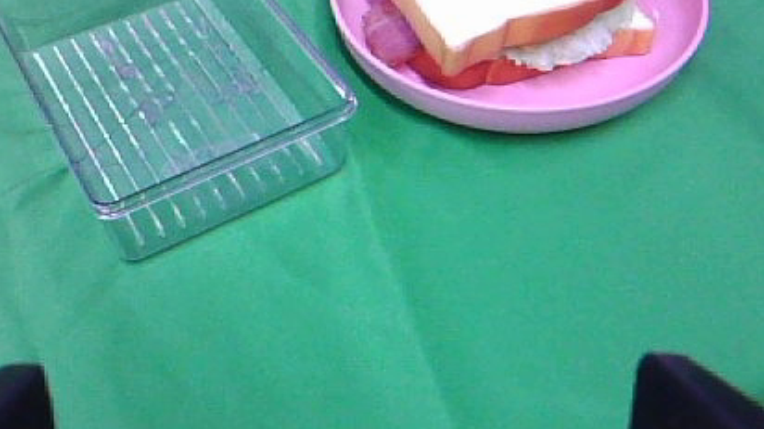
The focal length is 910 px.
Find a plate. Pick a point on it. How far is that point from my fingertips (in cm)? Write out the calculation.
Where the fingertips would meet: at (336, 423), depth ≈ 12.1 cm
Plate: at (583, 93), depth ≈ 49.8 cm
Ahead = object depth - fingertip depth = 49.8 - 12.1 = 37.7 cm
Right of the fingertips ≈ 13.4 cm
Down from the fingertips ≈ -8.0 cm
Total distance = √(ahead² + right² + down²) = √(37.7² + 13.4² + (-8.0)²) = 40.8 cm
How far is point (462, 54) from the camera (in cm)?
47.1
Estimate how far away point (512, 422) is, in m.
0.381
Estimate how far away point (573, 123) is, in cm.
47.1
